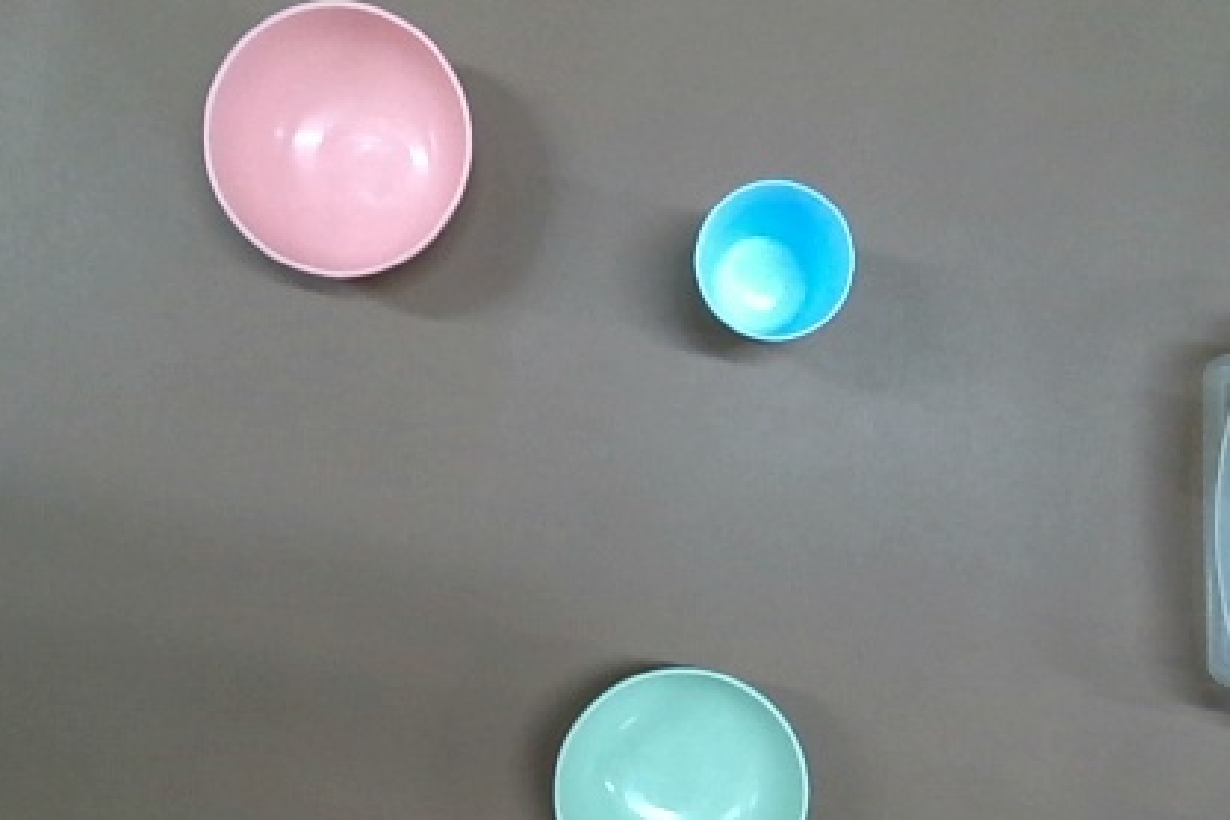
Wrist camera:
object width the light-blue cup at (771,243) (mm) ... 82
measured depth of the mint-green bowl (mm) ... 650
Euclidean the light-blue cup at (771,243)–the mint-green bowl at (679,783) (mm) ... 303
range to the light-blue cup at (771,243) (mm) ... 613
